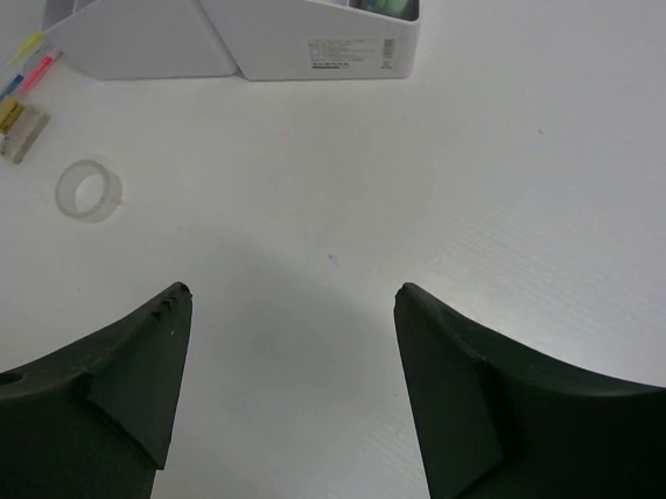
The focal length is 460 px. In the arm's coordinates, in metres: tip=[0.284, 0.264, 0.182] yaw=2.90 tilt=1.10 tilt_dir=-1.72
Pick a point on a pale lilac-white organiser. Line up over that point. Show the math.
Pale lilac-white organiser: at (141, 8)
Going straight down, the gripper lands at: (343, 319)
Gap right in the picture ≈ -0.123 m
Gap up in the picture ≈ 0.205 m
Picture right, in the arm's axes = (cos(yaw), sin(yaw)) = (cos(2.90), sin(2.90)) = (-0.971, 0.239)
Picture up, in the arm's axes = (-sin(yaw), cos(yaw)) = (-0.239, -0.971)
Move = gap right * picture right + gap up * picture up = -0.123 * (-0.971, 0.239) + 0.205 * (-0.239, -0.971) = (0.070, -0.228) m
New position = tip + move = (0.284, 0.264) + (0.070, -0.228) = (0.354, 0.036) m
Distance to move = sqrt(0.070^2 + (-0.228)^2) = 0.239 m
Lined up before moving (within 0.02 m)? 0.239 >= 0.02, so no
